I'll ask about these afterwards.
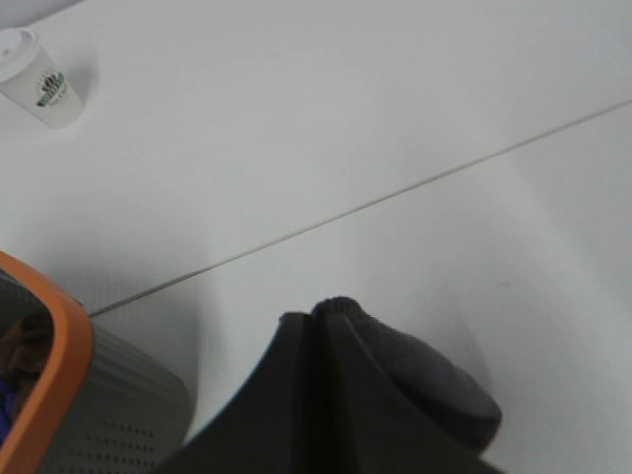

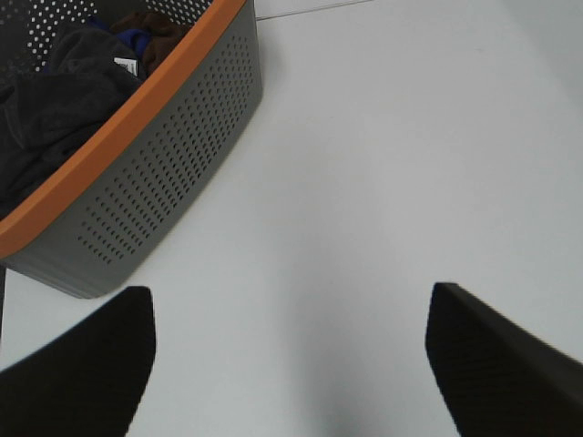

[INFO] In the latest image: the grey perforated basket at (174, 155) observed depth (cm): 42.0
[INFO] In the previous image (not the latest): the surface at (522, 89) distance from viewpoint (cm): 53.9
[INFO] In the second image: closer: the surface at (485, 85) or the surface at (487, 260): surface at (487, 260)
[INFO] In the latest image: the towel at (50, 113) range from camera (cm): 42.6
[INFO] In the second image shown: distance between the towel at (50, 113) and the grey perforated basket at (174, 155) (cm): 12.3
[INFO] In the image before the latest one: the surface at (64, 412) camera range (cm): 31.8
